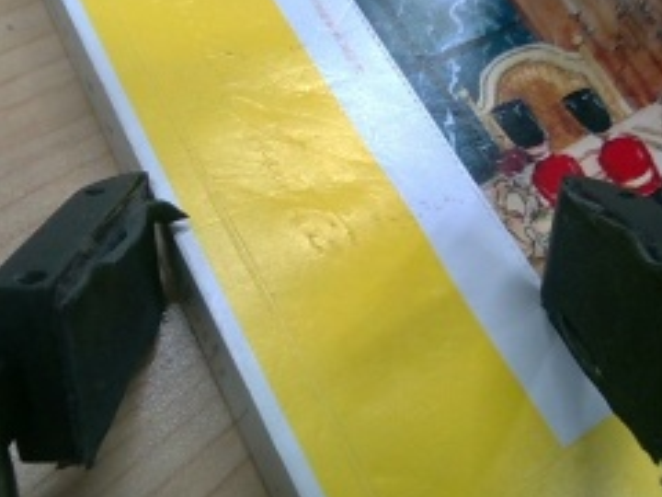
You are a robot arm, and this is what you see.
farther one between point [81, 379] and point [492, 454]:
Point [492, 454]
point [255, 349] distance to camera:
9.3 cm
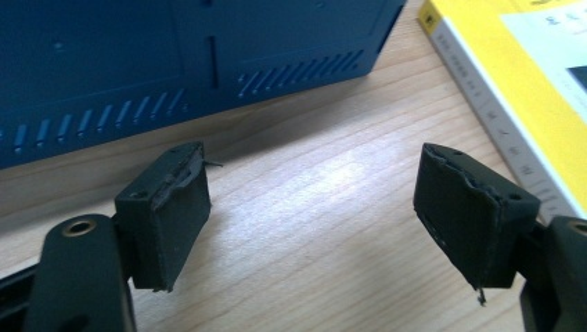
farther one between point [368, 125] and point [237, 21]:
Point [368, 125]
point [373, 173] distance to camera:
13.4 cm
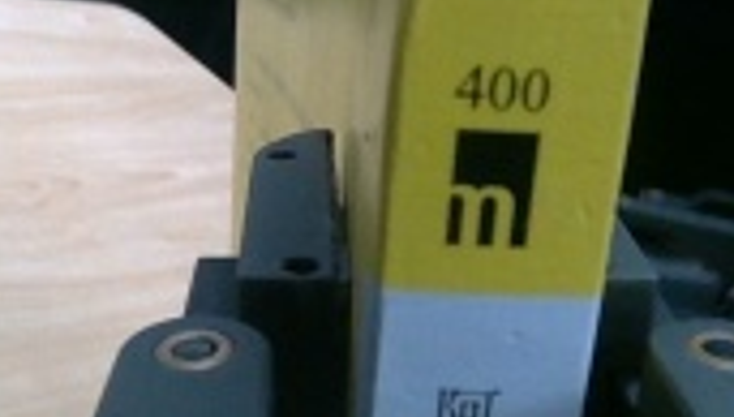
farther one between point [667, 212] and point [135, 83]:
Point [135, 83]
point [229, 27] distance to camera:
167.2 cm
